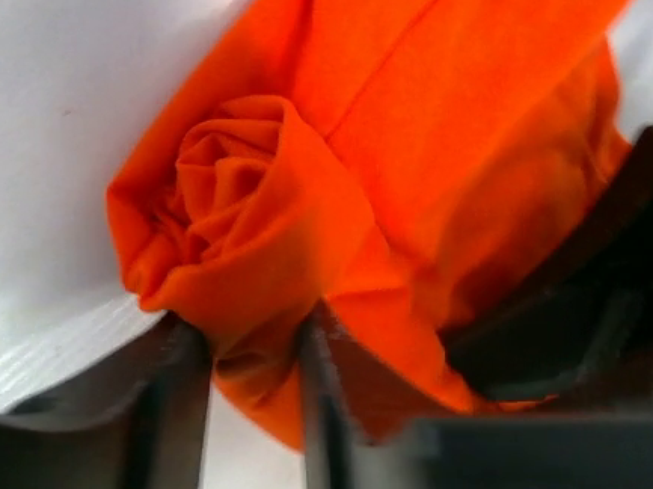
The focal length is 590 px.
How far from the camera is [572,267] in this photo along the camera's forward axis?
19.2cm

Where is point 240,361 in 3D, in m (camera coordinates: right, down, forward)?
(-0.019, 0.026, 0.130)

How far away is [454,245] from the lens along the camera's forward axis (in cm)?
19.6

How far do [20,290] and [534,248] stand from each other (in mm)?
167

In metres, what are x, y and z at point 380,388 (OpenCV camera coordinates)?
(0.008, 0.020, 0.085)

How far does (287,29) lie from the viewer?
0.453ft

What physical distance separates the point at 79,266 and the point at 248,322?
0.049 m

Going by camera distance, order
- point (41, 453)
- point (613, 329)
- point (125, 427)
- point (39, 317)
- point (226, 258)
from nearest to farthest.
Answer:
point (41, 453)
point (125, 427)
point (226, 258)
point (39, 317)
point (613, 329)

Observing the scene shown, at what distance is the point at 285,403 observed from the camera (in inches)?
5.63

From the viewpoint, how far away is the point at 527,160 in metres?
0.196

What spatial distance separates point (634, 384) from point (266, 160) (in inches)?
4.36

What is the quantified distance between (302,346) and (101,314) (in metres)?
0.058

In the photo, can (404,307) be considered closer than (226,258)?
No

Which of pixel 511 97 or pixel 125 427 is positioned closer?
pixel 125 427

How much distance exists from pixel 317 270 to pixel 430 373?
80 millimetres

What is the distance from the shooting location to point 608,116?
0.686ft

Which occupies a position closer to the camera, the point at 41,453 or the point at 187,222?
the point at 41,453

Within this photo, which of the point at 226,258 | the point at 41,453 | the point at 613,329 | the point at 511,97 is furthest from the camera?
the point at 613,329

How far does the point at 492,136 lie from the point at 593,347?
0.090 m

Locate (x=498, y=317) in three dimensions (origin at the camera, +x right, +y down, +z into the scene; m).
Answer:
(0.056, 0.024, 0.200)

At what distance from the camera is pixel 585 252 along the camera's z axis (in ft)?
0.625

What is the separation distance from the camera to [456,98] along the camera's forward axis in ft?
0.520

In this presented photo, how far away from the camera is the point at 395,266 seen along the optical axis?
0.174 m
